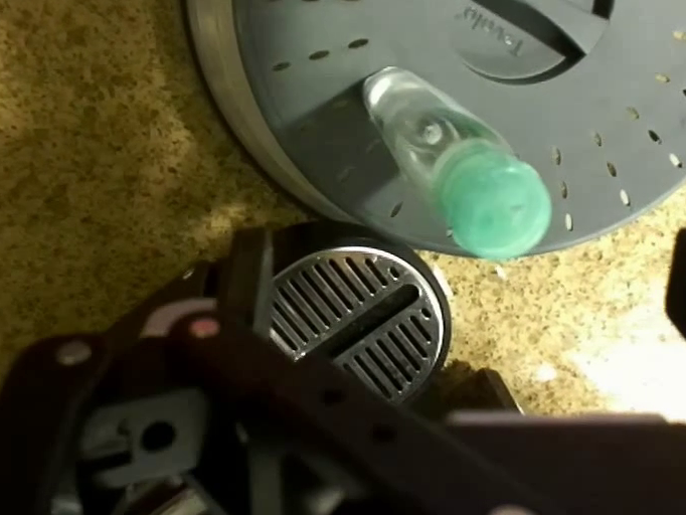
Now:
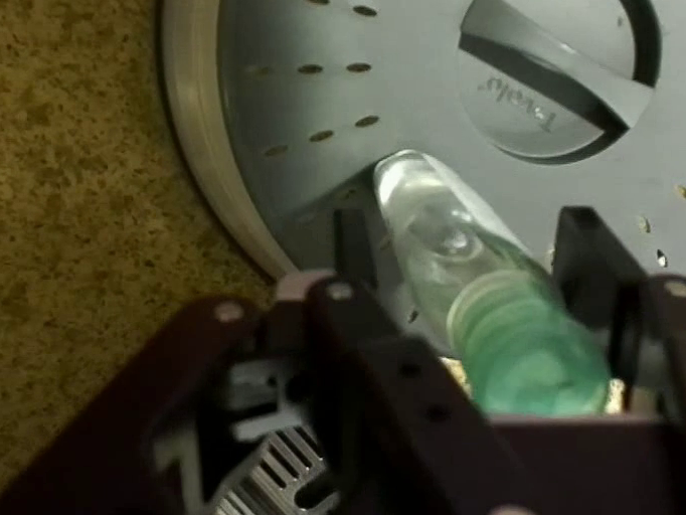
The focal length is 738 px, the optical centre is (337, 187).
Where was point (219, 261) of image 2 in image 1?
[233, 169]
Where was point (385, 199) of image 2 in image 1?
[374, 102]
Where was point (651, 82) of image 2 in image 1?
[606, 15]
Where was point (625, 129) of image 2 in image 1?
[582, 55]
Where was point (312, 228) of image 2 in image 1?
[311, 134]
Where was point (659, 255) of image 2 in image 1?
[608, 167]
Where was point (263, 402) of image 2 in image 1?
on the gripper
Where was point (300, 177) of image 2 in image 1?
[301, 90]
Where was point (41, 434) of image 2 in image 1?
[80, 315]
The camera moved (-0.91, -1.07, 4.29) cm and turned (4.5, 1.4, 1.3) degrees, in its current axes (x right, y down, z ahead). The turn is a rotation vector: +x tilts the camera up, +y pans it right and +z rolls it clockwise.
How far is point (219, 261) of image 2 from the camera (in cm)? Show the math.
In image 1: (233, 169)
Lens distortion: small
Corrected for the turn = (233, 169) rotated by (-4.5, -1.4, -1.3) degrees = (215, 230)
Parallax in y = 230 - 261 = -31 px
Pixels from centre = 230 - 187 = 43 px
Depth = (focal length · move down - pixels from centre · move ahead) / parallax = (738 · (-1.07) - 43 · 4.29) / (-31) = (-789.66 - 184.47) / (-31) = -974.13 / (-31) = 31.4 cm
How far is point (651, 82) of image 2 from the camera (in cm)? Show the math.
In image 1: (606, 15)
Lens distortion: small
Corrected for the turn = (606, 15) rotated by (-4.5, -1.4, -1.3) degrees = (579, 71)
Parallax in x = 579 - 651 = -72 px
Pixels from centre = 579 - 337 = 242 px
Depth = (focal length · move right - pixels from centre · move ahead) / parallax = (738 · (-0.91) - 242 · 4.29) / (-72) = (-671.58 - 1038.18) / (-72) = -1709.76 / (-72) = 23.7 cm
